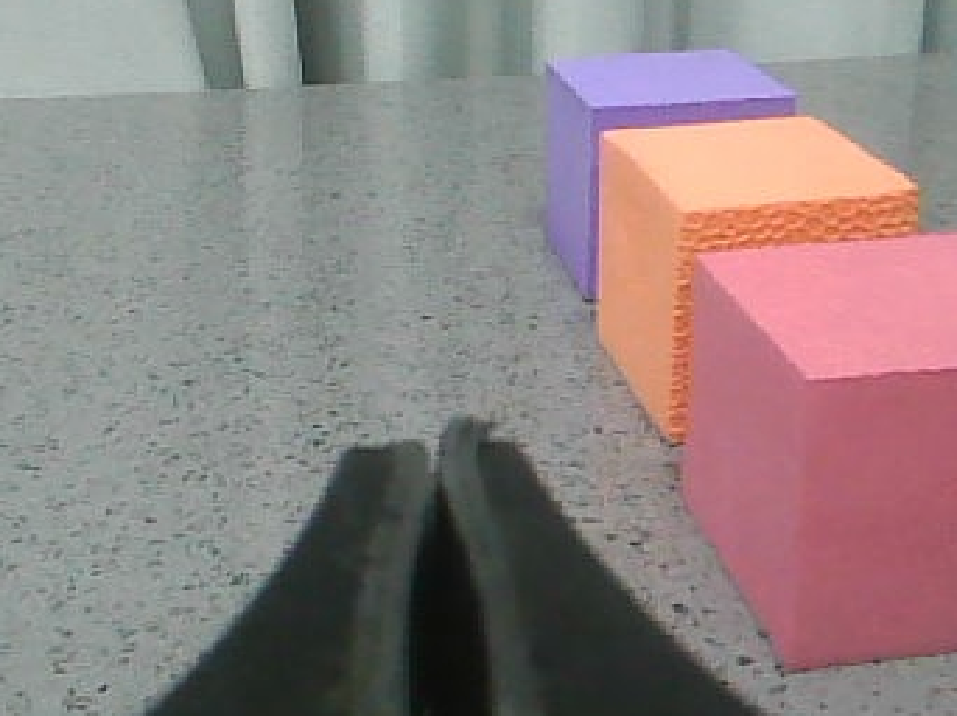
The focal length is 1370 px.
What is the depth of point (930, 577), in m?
0.246
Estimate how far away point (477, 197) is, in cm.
49.5
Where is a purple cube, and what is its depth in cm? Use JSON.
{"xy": [608, 93], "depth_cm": 40.1}
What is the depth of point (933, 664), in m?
0.249
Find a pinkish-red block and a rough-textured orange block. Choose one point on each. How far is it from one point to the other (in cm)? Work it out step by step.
Pinkish-red block: pixel (908, 429), depth ≈ 23.5 cm
Rough-textured orange block: pixel (770, 180), depth ≈ 32.1 cm
Offset in the image plane ≈ 4.5 cm
Depth offset = 32.1 - 23.5 = 8.6 cm
Straight-line distance = sqrt(offset in the image plane^2 + depth offset^2) = sqrt(4.5^2 + 8.6^2) = 9.7 cm
